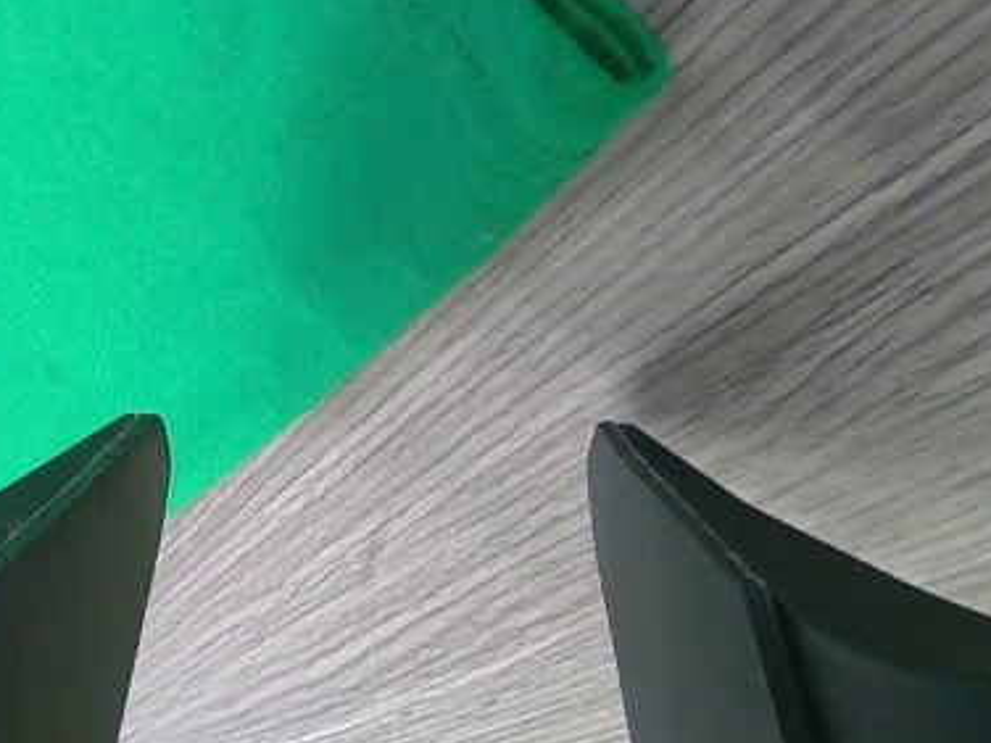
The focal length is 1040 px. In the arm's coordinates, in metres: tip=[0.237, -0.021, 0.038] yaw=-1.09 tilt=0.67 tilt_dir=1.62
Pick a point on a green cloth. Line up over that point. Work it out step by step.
Green cloth: pixel (46, 59)
Where the gripper would land: (470, 342)
Offset right in the picture ≈ -0.091 m
Offset up in the picture ≈ 0.029 m
Picture right, in the arm's axes = (cos(yaw), sin(yaw)) = (cos(-1.09), sin(-1.09)) = (0.462, -0.887)
Picture up, in the arm's axes = (-sin(yaw), cos(yaw)) = (0.887, 0.462)
Move = offset right × picture right + offset up × picture up = -0.091 × (0.462, -0.887) + 0.029 × (0.887, 0.462) = (-0.016, 0.094) m
Goal = tip + move = (0.237, -0.021) + (-0.016, 0.094) = (0.221, 0.073) m
Length of the move = √((-0.016)² + 0.094²) = 0.095 m
Lined up before the move (within 0.02 m)? 0.095 ≥ 0.02, so no
